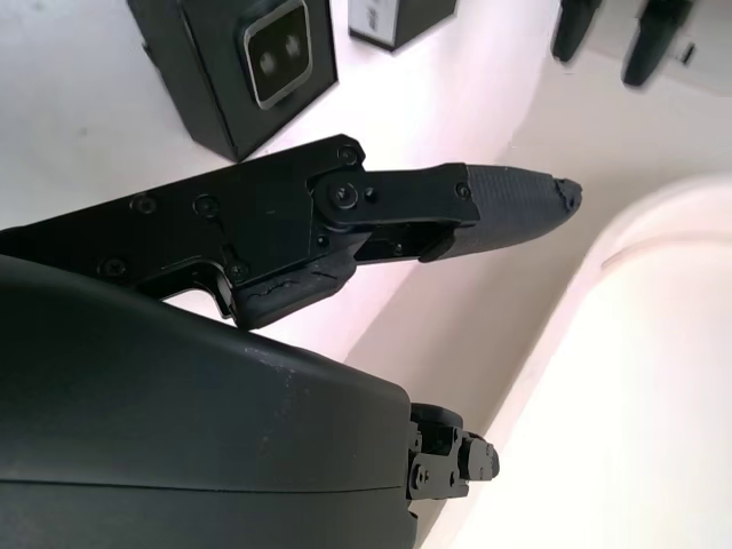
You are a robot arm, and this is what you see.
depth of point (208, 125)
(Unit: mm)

219

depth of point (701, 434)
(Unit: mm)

677

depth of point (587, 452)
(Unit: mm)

677

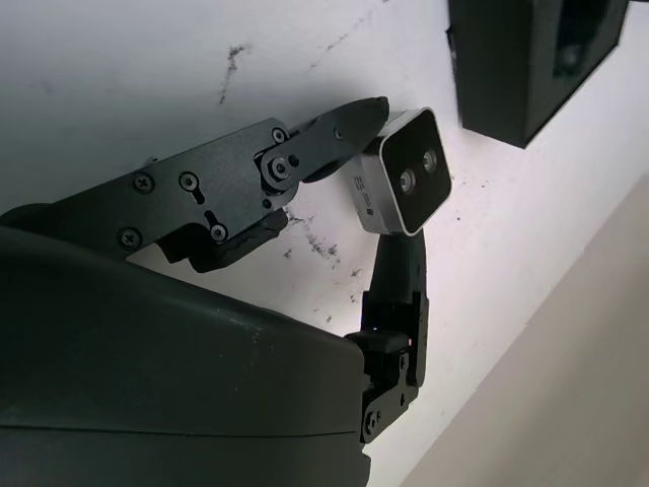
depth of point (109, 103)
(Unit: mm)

105

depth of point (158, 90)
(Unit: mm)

111

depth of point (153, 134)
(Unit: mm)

115

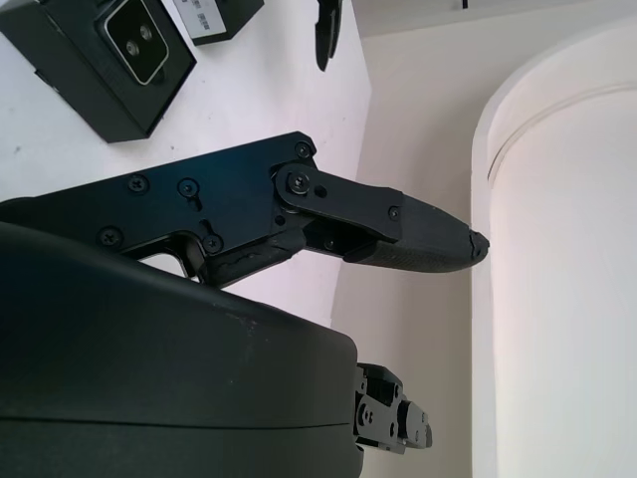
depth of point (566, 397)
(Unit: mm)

600

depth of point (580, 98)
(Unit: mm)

853

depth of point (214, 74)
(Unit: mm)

397

